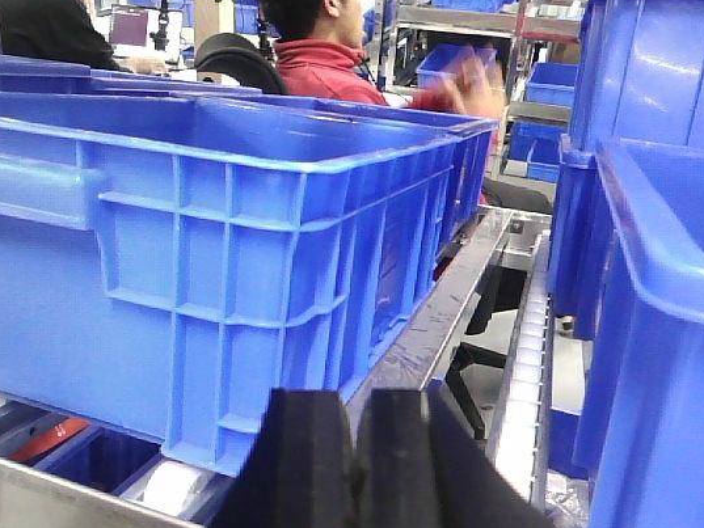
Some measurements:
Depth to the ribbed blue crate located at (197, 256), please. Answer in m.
roughly 0.301 m

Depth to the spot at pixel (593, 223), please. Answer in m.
roughly 0.531 m

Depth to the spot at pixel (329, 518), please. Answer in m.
roughly 0.080 m

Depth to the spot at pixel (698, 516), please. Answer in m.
roughly 0.213 m

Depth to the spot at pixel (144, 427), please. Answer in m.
roughly 0.342 m

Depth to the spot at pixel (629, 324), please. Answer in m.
roughly 0.234 m

